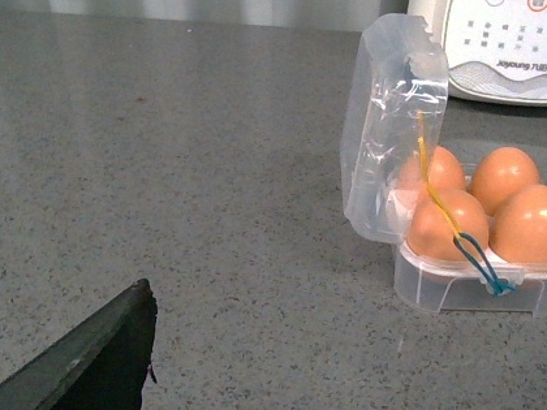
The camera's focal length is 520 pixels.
[request] Is the box @ (478, 290) inside 340 mm of the manipulator's finger tips?
[reply] yep
